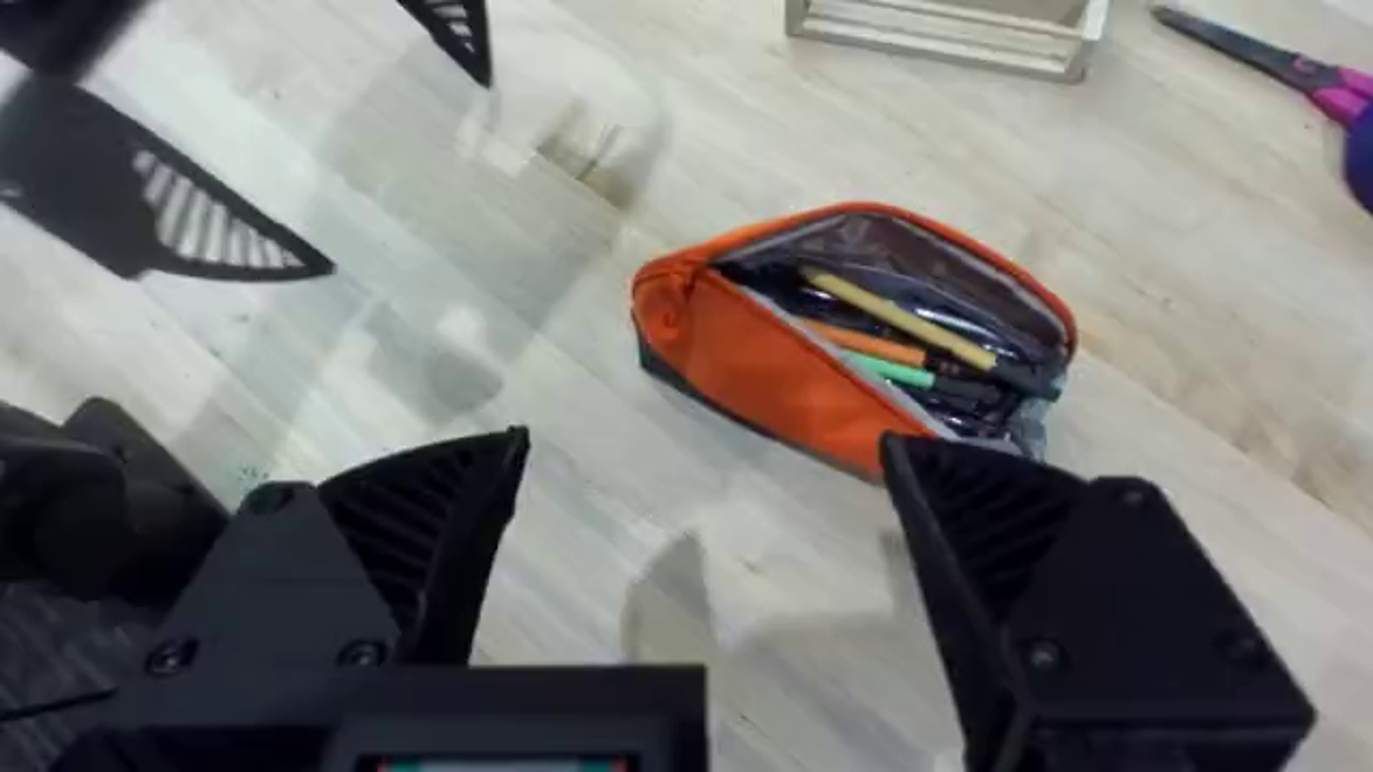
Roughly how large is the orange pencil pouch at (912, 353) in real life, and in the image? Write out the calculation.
Real size ≈ 20.6 cm
Opposite edges: (667, 255), (1045, 406)
Apparent size = √((1045 − 667)² + (406 − 255)²) = 407 px
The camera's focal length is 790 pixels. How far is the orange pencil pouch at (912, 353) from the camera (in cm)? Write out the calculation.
Depth = focal length × real size / apparent size = 790 × 20.6 / 407 = 40.0 cm
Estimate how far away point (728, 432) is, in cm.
45.1
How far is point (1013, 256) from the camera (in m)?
0.461
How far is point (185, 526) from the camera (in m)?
0.441
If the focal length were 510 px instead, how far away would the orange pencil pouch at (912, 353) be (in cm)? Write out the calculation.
Depth = focal length × real size / apparent size = 510 × 20.6 / 407 = 25.8 cm
